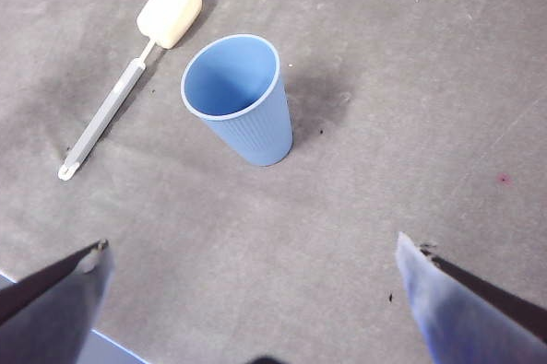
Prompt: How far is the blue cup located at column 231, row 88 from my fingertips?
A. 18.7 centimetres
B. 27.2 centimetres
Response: B. 27.2 centimetres

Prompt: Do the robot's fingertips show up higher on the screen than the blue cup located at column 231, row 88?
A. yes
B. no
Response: B. no

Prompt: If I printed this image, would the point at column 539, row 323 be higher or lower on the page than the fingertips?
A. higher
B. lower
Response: B. lower

